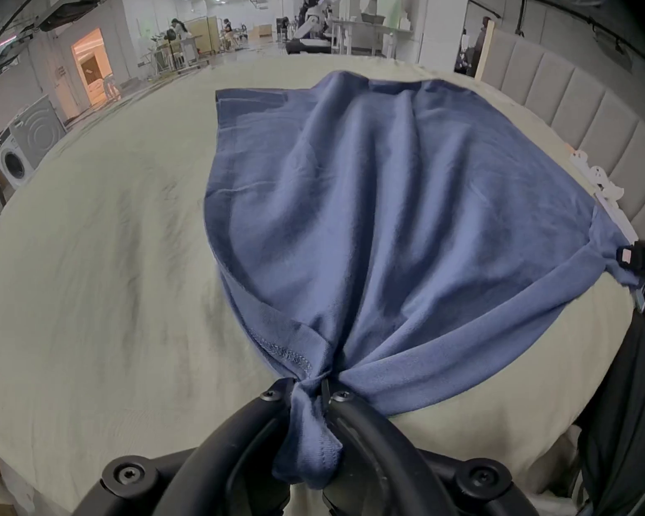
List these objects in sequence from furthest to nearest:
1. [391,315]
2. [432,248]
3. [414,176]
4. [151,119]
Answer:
[151,119], [414,176], [432,248], [391,315]

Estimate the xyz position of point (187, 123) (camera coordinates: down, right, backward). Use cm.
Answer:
(-19.5, -18.5, -26.3)

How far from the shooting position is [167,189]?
0.576 ft

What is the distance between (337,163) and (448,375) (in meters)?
0.176

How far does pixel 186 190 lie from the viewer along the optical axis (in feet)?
0.575

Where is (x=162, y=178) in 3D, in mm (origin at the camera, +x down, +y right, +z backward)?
(-79, -150, -184)

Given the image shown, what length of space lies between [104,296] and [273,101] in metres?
0.300

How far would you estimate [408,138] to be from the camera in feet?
0.679

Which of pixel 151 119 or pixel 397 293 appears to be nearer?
pixel 397 293

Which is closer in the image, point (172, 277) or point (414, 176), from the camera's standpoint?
point (172, 277)

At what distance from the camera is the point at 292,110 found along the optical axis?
0.256 m

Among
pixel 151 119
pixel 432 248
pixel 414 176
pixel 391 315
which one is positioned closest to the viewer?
pixel 391 315

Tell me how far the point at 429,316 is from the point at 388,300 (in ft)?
0.090

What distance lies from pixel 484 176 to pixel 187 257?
276 mm

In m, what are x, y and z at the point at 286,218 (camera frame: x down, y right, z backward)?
(-0.027, -0.025, -0.159)

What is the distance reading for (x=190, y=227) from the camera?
15.7 centimetres

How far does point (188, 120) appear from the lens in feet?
0.887

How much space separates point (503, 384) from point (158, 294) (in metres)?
0.231

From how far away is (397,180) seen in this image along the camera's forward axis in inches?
6.96

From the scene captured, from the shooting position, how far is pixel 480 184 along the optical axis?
189 mm

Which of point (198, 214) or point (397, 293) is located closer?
point (397, 293)

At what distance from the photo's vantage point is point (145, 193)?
173 millimetres

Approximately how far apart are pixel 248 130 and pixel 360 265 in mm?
198
